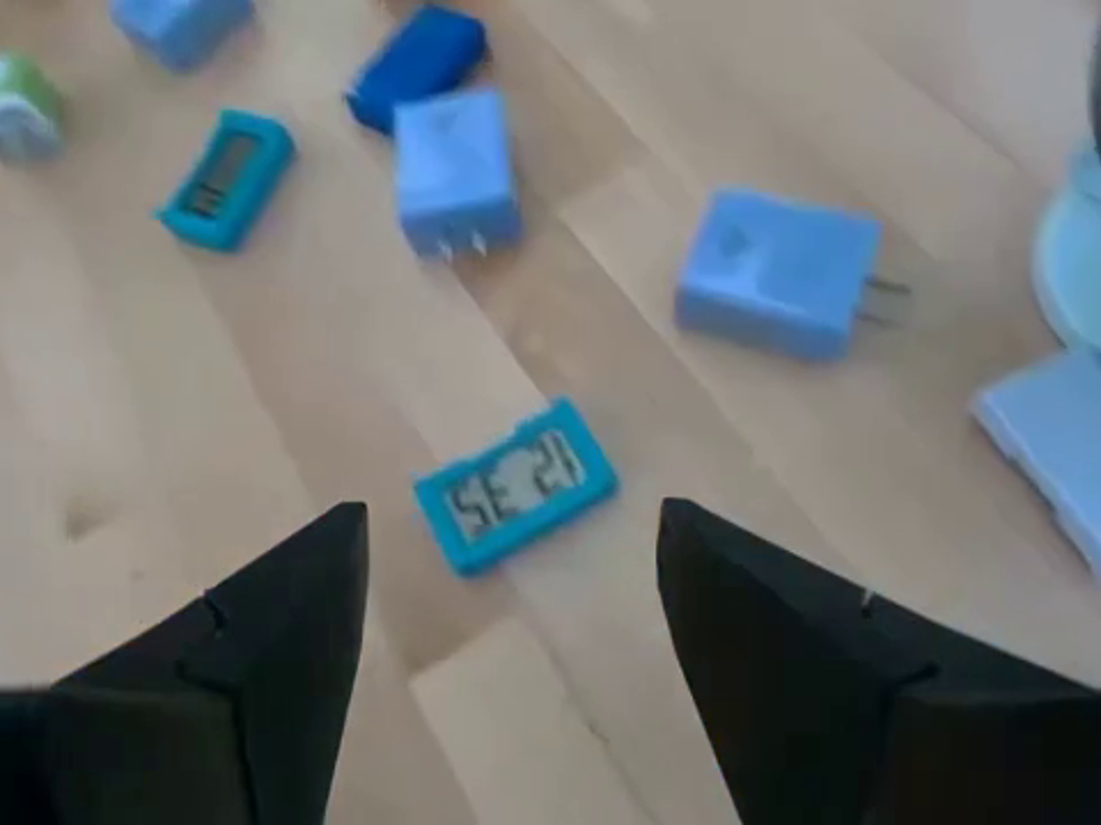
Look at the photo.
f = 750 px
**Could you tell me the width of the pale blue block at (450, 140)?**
Around 4.4 cm

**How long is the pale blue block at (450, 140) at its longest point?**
Around 6.3 cm

